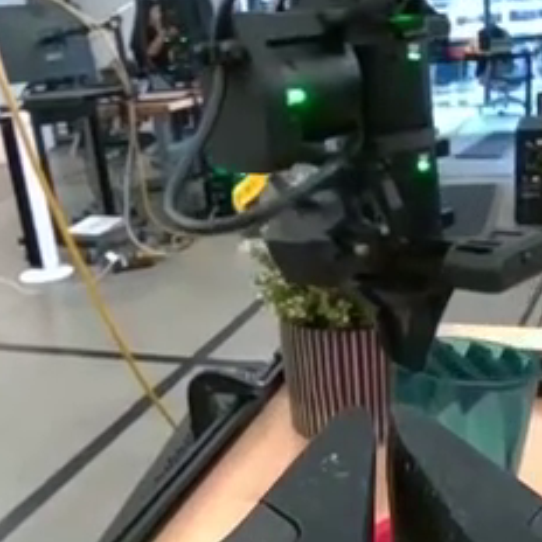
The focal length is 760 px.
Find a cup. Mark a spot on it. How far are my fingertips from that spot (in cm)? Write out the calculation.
Where the fingertips would meet: pixel (382, 452), depth ≈ 11.0 cm
Cup: pixel (475, 386), depth ≈ 44.3 cm
Forward = object depth - fingertip depth = 44.3 - 11.0 = 33.3 cm
Right of the fingertips ≈ 8.5 cm
Down from the fingertips ≈ 2.0 cm
Straight-line distance = sqrt(forward^2 + right^2 + down^2) = sqrt(33.3^2 + 8.5^2 + 2.0^2) = 34.4 cm
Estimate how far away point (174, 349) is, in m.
3.25
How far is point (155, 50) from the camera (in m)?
5.19
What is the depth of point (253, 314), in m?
3.59
